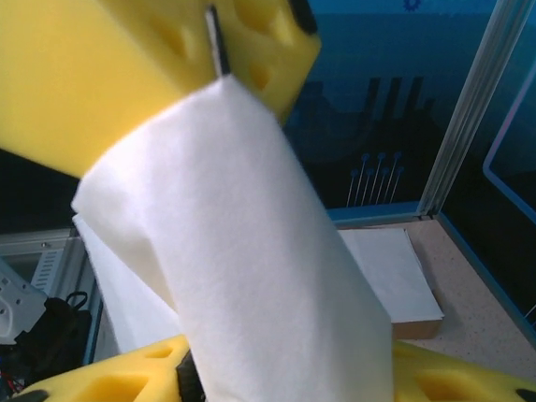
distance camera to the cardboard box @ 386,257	66 centimetres.
